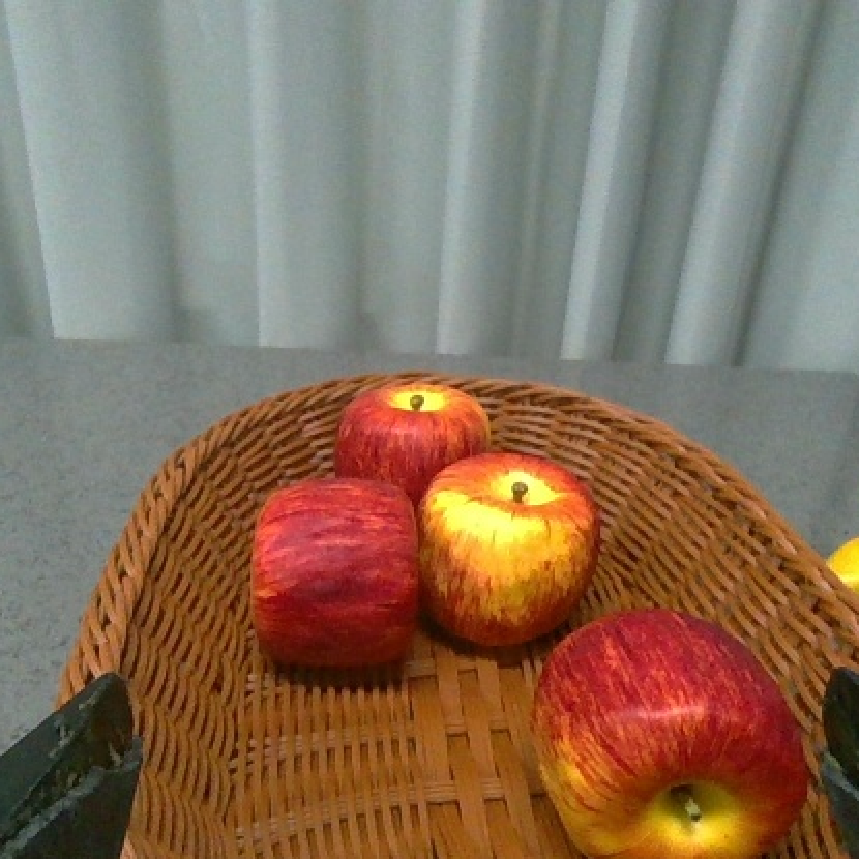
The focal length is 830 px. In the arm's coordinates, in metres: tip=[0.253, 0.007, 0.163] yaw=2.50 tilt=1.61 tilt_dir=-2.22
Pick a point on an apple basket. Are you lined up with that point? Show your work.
Apple basket: pixel (340, 828)
Where the gripper would land, going straight down: below the picture
Error right in the picture: about -0.019 m
Error up in the picture: about 0.093 m
Picture right, in the arm's axes = (cos(yaw), sin(yaw)) = (cos(2.50), sin(2.50)) = (-0.801, 0.598)
Picture up, in the arm's axes = (-sin(yaw), cos(yaw)) = (-0.598, -0.801)
Move = error right * picture right + error up * picture up = -0.019 * (-0.801, 0.598) + 0.093 * (-0.598, -0.801) = (-0.040, -0.086) m
Target = tip + move = (0.253, 0.007) + (-0.040, -0.086) = (0.213, -0.079) m
Length of the move = sqrt((-0.040)^2 + (-0.086)^2) = 0.095 m
Lined up (within 0.02 m)? 0.095 >= 0.02, so no
